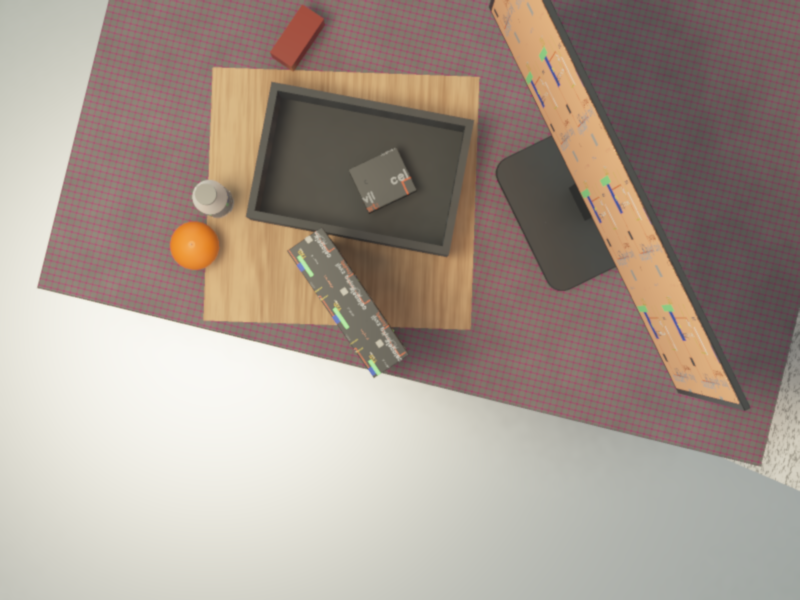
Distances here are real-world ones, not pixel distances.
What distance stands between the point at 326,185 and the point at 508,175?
0.897 ft

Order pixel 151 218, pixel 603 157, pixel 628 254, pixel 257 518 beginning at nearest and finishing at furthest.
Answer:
1. pixel 603 157
2. pixel 628 254
3. pixel 151 218
4. pixel 257 518

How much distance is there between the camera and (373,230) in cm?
212.0

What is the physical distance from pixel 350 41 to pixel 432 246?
0.344 metres

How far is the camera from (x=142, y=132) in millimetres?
2123

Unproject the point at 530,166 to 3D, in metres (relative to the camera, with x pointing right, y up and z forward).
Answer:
(0.196, 0.200, 2.116)

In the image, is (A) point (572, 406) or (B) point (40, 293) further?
(B) point (40, 293)

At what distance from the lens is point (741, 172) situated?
212.8 centimetres

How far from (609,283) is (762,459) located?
1.150 ft

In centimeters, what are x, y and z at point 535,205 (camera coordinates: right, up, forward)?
(20.3, 14.2, 211.6)

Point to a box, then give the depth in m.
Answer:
(382, 180), 2.093 m

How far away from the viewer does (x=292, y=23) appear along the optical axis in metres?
2.081

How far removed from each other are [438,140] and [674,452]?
94.0 centimetres

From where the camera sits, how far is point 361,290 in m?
1.831

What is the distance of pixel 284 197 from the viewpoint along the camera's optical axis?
2.120 meters

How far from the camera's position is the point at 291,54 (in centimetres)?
208.0

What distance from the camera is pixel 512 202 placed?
2116 millimetres

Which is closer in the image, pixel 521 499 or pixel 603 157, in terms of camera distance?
pixel 603 157
